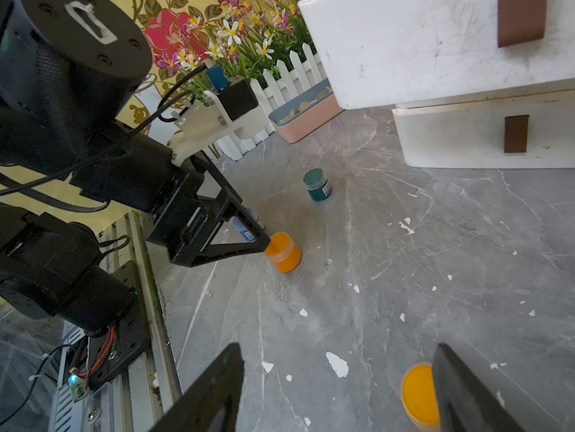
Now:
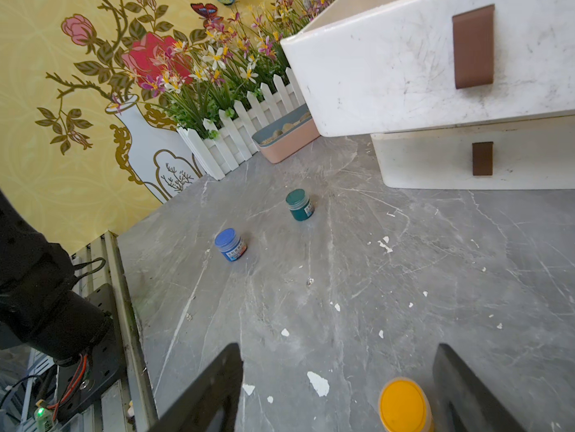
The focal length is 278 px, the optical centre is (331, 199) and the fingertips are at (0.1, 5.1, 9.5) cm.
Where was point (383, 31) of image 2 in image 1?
out of view
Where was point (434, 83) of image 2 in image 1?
[471, 42]
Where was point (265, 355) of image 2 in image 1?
[283, 334]
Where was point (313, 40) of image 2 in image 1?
out of view
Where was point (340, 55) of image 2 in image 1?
[364, 15]
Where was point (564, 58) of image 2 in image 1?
out of view
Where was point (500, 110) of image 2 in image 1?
[548, 72]
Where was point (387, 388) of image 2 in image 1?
[409, 373]
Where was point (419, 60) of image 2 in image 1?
[454, 15]
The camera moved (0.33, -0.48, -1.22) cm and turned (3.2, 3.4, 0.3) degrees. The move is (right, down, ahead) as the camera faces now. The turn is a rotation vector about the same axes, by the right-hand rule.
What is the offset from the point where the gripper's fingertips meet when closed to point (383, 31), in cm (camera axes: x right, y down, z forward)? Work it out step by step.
Match in image 1: out of view, so can't triangulate
Estimated depth ≈ 17.2 cm
Right of the camera ≈ 3.2 cm
Down from the camera ≈ -9.7 cm
From the fingertips = (right, down, depth) - fingertips = (3.2, -9.7, 17.2) - (0.1, 5.1, 9.5) = (3.1, -14.8, 7.7) cm
Between the fingers? no
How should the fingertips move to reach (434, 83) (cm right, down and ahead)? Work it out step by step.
Match in image 1: (471, 42)
Lens distortion: small, but non-square pixels can throw off triangulation
Estimated depth ≈ 18.0 cm
Right of the camera ≈ 6.7 cm
Down from the camera ≈ -7.0 cm
From the fingertips = (right, down, depth) - fingertips = (6.7, -7.0, 18.0) - (0.1, 5.1, 9.5) = (6.6, -12.1, 8.5) cm
Between the fingers? no
